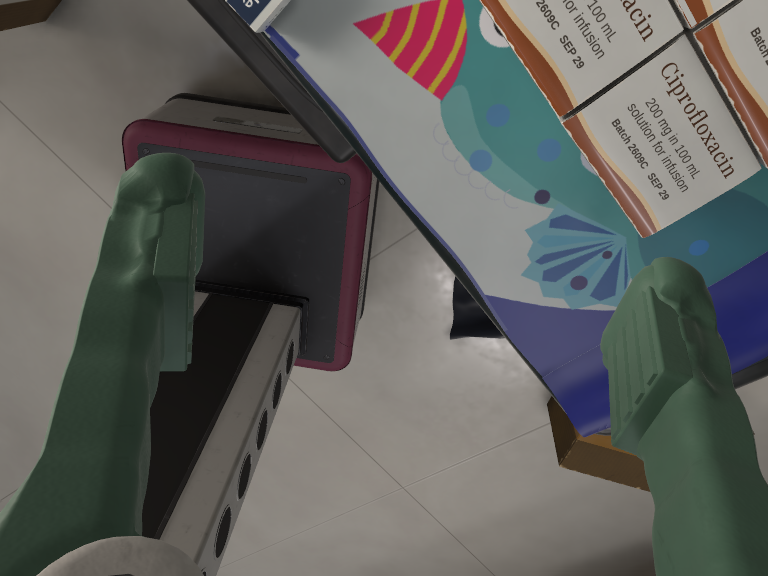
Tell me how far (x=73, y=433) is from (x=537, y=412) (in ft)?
4.60

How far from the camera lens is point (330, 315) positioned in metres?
1.00

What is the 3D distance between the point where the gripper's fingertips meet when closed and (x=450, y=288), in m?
1.10

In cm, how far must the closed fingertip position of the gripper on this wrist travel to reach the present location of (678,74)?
15.2

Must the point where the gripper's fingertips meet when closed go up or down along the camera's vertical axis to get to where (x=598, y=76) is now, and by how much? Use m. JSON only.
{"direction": "up", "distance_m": 0.074}

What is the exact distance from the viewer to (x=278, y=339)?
2.940ft

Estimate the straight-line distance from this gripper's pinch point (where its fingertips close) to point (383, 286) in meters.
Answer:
1.11

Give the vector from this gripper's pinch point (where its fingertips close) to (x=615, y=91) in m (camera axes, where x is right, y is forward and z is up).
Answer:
(0.082, 0.088, 0.069)

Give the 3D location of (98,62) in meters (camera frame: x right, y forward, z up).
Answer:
(-0.518, 1.054, 0.410)

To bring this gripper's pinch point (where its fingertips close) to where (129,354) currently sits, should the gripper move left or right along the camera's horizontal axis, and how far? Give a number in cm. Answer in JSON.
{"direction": "left", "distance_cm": 4.4}

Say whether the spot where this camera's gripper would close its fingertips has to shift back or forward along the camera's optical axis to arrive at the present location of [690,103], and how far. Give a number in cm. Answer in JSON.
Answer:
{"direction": "forward", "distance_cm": 8.8}

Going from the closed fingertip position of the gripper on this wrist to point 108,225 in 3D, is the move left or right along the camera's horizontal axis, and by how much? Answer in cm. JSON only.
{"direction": "left", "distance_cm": 5.7}

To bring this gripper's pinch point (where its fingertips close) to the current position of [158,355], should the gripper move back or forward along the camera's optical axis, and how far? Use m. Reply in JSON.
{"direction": "back", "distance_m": 0.040}

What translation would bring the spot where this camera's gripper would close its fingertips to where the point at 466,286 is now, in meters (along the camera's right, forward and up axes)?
(0.051, 0.277, -0.005)

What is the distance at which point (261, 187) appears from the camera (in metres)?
0.89

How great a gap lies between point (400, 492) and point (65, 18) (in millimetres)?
1321

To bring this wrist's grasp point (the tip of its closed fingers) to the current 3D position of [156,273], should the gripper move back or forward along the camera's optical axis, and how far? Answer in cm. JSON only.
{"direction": "back", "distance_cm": 4.1}

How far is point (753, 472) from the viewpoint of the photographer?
0.09 m

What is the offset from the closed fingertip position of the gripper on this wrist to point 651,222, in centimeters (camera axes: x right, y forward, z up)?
(10.8, 11.5, 2.2)

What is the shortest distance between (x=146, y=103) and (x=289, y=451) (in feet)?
3.03
